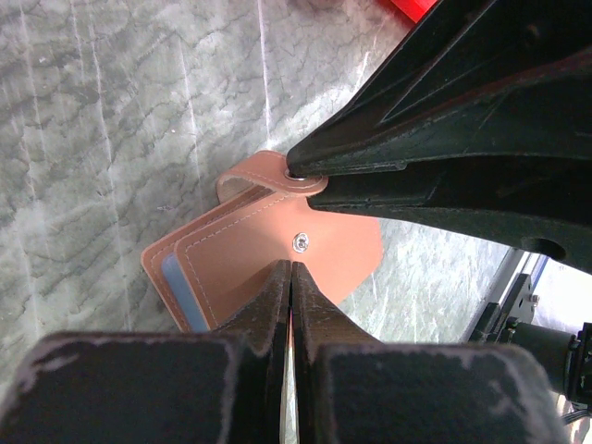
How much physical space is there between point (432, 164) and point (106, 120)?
11.2 cm

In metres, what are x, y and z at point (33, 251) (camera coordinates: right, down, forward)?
(-0.083, 0.009, 0.114)

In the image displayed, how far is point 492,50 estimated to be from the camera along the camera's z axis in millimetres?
97

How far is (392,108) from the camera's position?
10.6 centimetres

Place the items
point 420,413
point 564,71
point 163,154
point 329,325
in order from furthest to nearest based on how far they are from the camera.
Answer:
point 163,154 → point 329,325 → point 564,71 → point 420,413

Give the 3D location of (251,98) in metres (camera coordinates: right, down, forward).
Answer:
(-0.020, -0.058, 0.168)

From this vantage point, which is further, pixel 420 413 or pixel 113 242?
pixel 113 242

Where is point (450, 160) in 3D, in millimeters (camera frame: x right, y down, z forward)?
(47, -19, 108)

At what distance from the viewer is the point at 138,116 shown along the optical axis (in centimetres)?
13.4

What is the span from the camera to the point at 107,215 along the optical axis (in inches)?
5.06

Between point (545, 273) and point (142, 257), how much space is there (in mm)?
584

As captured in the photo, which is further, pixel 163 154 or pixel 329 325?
pixel 163 154

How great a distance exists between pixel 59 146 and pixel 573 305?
2.585 ft

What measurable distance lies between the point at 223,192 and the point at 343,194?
54mm

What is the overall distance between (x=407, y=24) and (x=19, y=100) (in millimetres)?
241

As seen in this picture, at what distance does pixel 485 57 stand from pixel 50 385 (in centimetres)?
11.6

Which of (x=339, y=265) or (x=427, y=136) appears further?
(x=339, y=265)

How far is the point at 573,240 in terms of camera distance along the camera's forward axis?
0.274ft

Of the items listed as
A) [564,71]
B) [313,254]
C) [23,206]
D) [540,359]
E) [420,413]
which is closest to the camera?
[420,413]

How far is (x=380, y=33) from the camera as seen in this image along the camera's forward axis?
0.234 metres

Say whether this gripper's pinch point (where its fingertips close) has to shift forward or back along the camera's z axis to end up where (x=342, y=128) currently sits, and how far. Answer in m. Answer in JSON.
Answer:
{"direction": "back", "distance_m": 0.029}

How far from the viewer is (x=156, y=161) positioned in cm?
14.0

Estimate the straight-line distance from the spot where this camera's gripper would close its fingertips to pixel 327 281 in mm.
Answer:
30

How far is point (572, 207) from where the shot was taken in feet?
0.267

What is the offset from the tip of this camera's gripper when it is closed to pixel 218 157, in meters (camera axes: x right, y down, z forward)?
(-0.034, -0.048, 0.008)

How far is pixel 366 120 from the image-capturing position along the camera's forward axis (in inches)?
4.52

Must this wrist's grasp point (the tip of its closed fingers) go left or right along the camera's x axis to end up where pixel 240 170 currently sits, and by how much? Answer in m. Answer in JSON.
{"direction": "left", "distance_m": 0.023}
